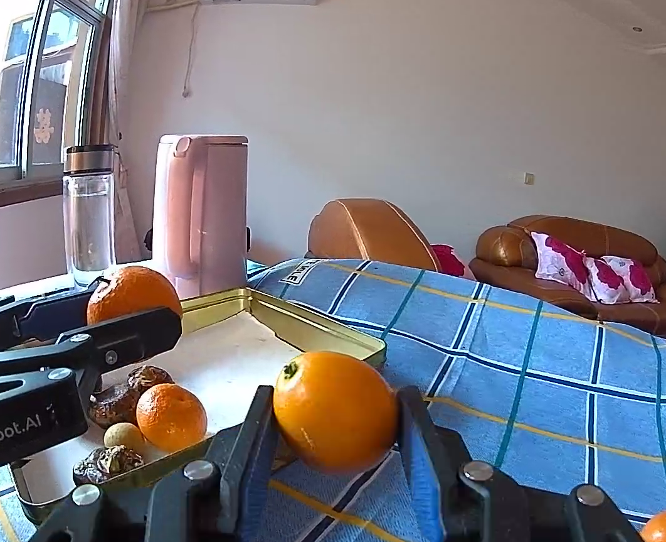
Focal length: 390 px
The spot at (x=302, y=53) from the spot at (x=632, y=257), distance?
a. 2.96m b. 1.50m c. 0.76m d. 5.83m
a

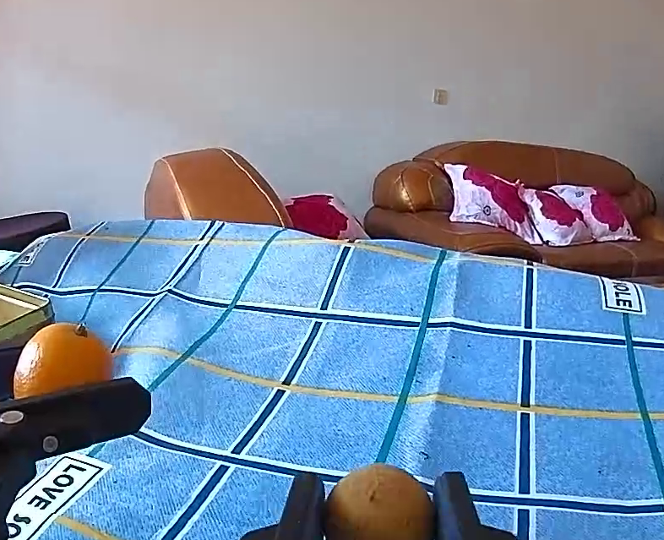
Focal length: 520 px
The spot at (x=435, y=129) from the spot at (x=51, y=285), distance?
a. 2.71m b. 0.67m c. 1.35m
a

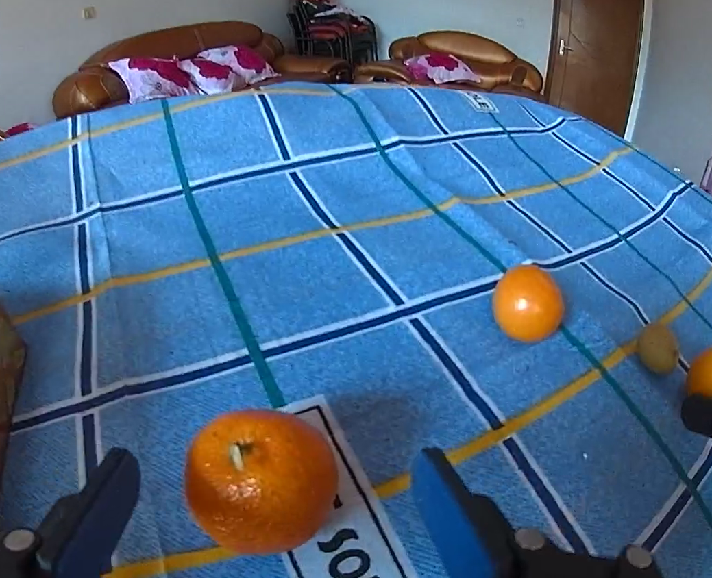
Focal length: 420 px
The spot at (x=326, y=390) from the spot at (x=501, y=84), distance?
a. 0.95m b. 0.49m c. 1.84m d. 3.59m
d

